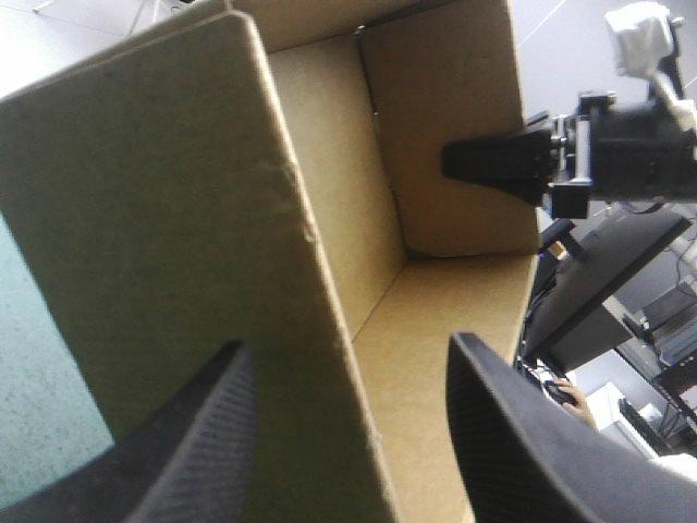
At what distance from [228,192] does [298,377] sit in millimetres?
45

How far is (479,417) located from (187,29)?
9.0 centimetres

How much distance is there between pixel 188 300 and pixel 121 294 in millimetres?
19

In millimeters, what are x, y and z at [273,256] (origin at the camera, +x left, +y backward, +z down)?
(15, -116, 5)

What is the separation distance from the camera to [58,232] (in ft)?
0.427

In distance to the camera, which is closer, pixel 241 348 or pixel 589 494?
pixel 589 494

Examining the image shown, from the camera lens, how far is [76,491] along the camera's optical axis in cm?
6.6

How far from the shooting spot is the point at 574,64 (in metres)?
2.153

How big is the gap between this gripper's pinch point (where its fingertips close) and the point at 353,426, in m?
0.013

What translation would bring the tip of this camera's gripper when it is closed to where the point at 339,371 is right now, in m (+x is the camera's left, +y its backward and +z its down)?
(0.003, -0.001, -0.001)

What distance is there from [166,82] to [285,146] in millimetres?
28

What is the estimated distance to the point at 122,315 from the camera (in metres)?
0.134

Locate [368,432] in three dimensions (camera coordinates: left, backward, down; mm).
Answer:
(-6, -125, 46)

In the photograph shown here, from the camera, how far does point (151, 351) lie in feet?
0.444

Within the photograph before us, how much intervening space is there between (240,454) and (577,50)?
237.1 cm

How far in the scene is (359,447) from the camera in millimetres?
126

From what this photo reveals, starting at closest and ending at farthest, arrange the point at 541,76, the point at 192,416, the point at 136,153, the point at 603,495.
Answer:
the point at 603,495 < the point at 192,416 < the point at 136,153 < the point at 541,76

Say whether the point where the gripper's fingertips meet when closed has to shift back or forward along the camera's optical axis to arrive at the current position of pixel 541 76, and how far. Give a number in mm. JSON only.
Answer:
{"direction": "forward", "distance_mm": 2073}

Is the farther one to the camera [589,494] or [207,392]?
[207,392]

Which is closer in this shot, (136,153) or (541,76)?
(136,153)

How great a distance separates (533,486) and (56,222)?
0.379 ft

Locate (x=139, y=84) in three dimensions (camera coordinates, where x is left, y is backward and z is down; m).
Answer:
(0.042, -0.111, -0.031)

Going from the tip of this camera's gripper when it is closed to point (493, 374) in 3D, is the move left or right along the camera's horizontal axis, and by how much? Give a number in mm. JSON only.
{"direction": "right", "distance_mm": 25}

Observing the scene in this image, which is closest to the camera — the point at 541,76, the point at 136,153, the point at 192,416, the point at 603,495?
the point at 603,495

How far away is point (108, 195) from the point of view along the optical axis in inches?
4.82

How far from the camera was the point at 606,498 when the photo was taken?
6.0 cm

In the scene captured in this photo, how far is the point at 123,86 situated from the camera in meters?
0.112
